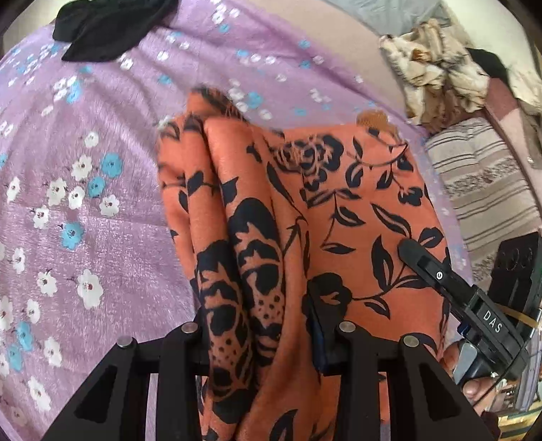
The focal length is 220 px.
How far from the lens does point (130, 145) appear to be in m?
0.16

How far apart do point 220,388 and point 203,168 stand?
86 millimetres

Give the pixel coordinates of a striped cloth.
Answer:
(480, 183)

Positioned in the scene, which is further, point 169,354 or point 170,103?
point 170,103

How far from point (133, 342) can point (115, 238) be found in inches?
3.76

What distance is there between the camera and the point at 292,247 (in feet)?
0.29

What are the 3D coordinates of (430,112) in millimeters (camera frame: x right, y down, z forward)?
(500, -342, 481)

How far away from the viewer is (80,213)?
0.12 meters

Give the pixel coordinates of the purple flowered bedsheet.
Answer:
[70, 198]

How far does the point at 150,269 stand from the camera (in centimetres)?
13.4

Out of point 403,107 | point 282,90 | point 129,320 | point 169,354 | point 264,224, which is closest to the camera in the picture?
point 169,354

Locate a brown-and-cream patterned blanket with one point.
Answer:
(434, 73)

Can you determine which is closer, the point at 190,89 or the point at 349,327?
the point at 349,327

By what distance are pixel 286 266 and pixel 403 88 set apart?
0.63m

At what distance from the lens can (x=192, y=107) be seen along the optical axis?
9.5 centimetres

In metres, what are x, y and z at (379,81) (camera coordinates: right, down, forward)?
(0.269, -0.346, 0.411)

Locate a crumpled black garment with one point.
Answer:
(116, 20)

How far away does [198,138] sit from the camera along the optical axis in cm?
8.9

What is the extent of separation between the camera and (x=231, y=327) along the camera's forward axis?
0.222 ft

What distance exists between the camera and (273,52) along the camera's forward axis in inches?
13.39

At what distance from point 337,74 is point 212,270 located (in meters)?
0.48
